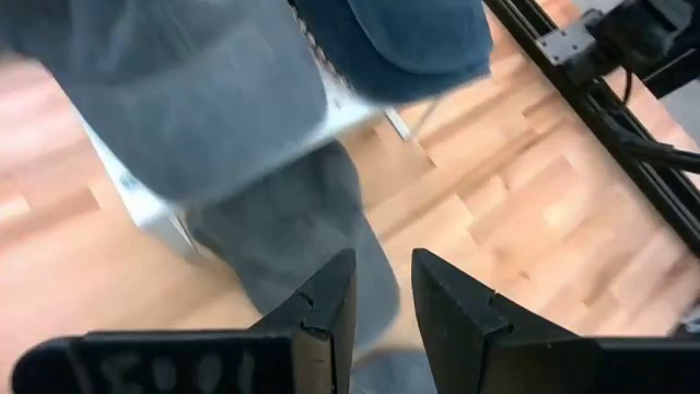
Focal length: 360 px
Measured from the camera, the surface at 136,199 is 239 mm away.
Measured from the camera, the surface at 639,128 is 626 mm away.
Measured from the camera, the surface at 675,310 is 530 mm away.
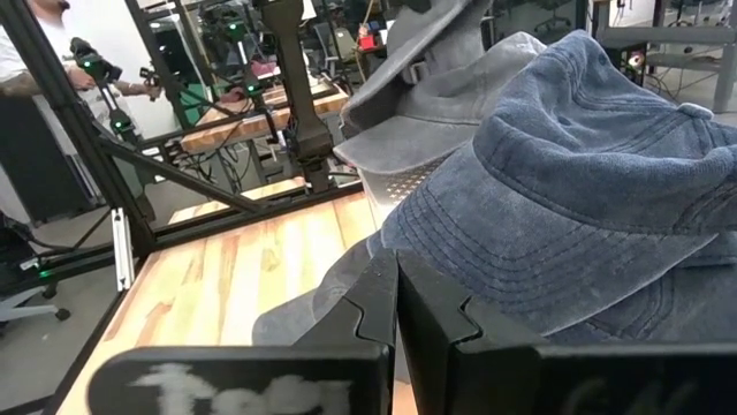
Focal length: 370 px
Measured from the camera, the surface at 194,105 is 2097 mm away.
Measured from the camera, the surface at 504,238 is 186 mm away.
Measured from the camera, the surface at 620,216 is 170 mm away.
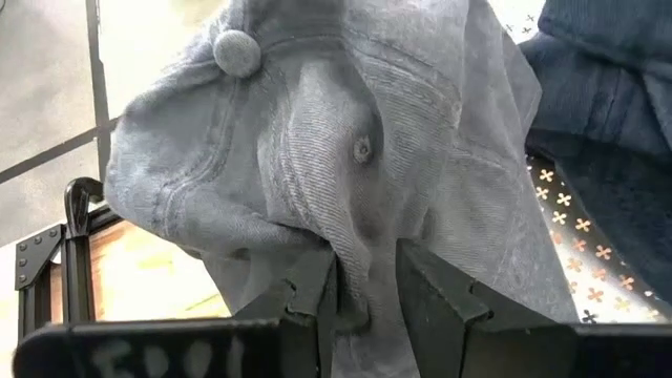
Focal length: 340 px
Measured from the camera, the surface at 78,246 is 424 mm away.
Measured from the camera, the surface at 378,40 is 111 mm away.
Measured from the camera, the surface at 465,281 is 73 mm away.
